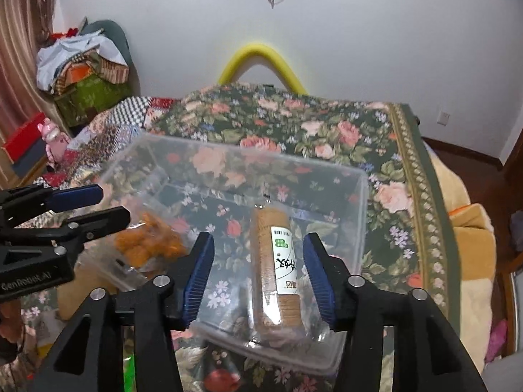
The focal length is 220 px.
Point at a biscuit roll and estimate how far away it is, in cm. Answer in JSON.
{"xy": [276, 270], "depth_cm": 16.1}
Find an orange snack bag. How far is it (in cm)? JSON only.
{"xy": [148, 242], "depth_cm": 18.1}
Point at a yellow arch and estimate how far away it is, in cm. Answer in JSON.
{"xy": [260, 54], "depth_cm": 110.1}
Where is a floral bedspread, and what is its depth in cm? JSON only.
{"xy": [336, 126], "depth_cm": 37.5}
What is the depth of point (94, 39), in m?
0.909
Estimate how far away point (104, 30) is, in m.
0.953
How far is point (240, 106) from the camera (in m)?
0.455
